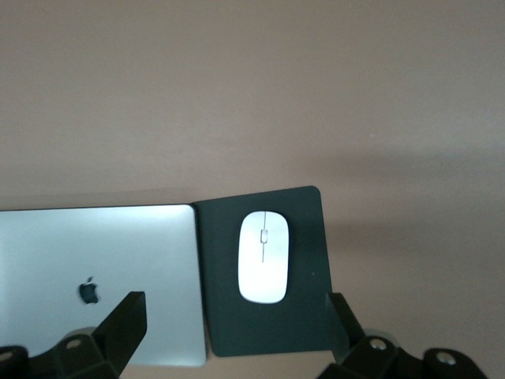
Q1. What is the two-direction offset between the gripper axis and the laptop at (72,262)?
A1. Left by 0.225 m, down by 0.047 m

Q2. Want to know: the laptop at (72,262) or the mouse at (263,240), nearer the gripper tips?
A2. The mouse

